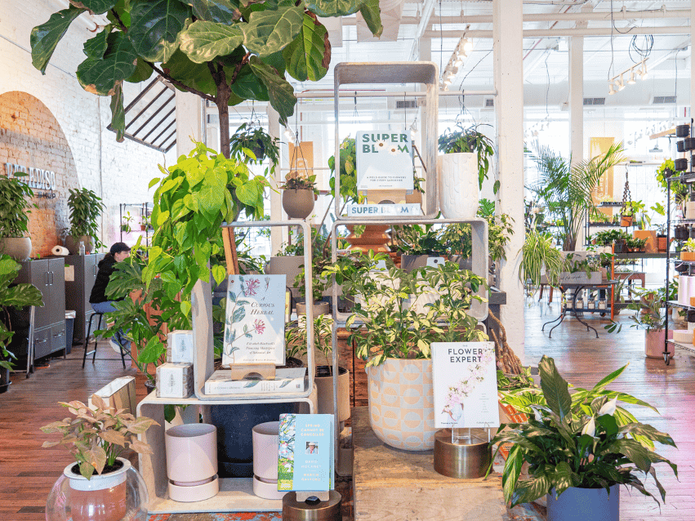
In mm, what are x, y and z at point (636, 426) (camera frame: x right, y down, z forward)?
(736, 423, 1572)

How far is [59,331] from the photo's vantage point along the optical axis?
23.2 feet

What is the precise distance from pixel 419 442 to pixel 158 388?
75 centimetres

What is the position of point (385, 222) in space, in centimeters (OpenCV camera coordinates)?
(11, -11, 183)

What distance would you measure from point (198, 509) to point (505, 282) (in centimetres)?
376

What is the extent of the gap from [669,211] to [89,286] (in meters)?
6.86

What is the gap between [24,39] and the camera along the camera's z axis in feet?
23.3

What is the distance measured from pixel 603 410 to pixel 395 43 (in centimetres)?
1196

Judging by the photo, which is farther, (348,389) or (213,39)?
(348,389)

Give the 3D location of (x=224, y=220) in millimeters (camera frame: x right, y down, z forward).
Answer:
(-340, -109, 1731)

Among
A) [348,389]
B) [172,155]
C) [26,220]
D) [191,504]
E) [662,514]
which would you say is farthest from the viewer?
[172,155]

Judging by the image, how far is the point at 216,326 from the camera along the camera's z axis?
2.54 metres

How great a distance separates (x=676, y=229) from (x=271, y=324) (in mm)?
6178

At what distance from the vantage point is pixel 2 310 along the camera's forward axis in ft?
18.6

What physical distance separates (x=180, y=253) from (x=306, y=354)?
2.08 ft

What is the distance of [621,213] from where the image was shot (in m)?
11.4

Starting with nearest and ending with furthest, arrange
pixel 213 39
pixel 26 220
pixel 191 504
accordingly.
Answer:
1. pixel 213 39
2. pixel 191 504
3. pixel 26 220

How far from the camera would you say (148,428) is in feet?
5.48

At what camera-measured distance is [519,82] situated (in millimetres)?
5053

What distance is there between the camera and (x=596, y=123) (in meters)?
16.5

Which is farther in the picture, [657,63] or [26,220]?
[657,63]

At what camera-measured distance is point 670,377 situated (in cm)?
565

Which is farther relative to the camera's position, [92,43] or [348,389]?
[348,389]
